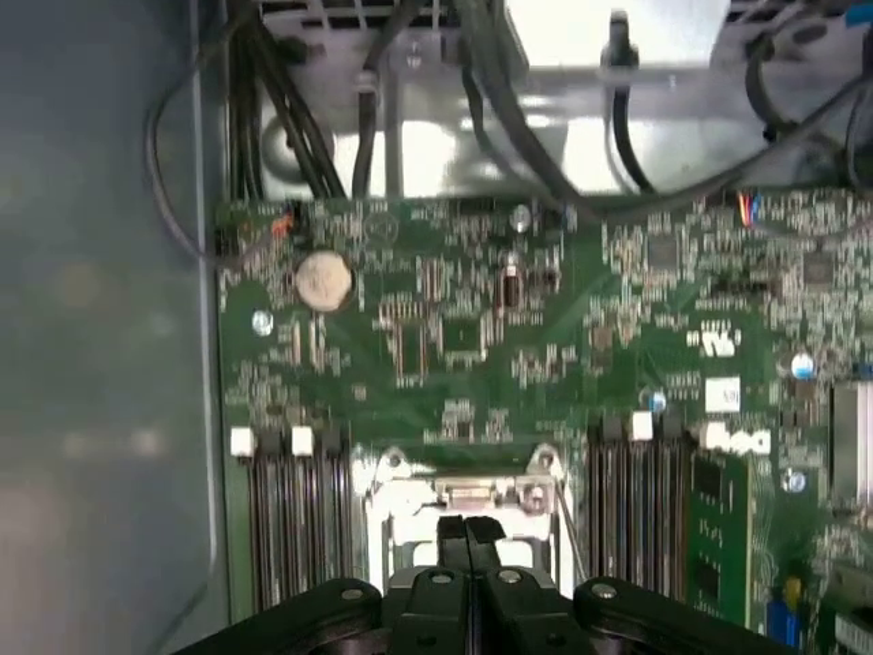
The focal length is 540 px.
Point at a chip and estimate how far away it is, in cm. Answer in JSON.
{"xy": [662, 244], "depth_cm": 19.7}
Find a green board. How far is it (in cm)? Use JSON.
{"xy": [456, 333], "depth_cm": 19.8}
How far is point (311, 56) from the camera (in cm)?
20.9
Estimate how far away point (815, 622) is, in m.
0.182
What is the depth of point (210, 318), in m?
0.194
